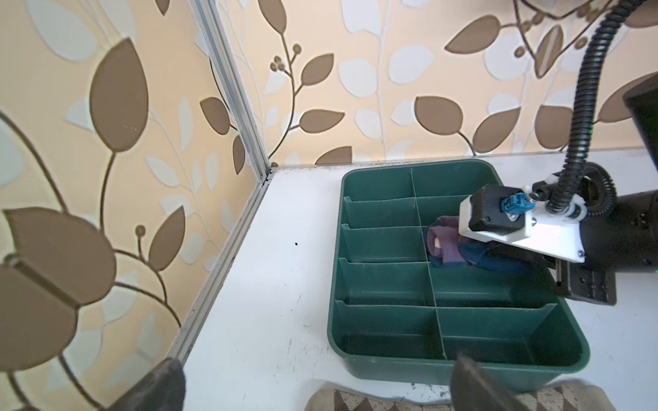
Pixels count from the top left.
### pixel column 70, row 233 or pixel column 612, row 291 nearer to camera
pixel column 612, row 291

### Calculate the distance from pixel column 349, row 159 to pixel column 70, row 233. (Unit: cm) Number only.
54.1

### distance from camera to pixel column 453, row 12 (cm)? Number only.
48.1

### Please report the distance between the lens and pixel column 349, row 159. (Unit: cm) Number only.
69.0

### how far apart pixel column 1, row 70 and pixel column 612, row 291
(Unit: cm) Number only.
59.7

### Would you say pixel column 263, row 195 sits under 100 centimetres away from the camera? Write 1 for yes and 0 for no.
1

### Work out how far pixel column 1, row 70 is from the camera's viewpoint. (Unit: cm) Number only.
25.5

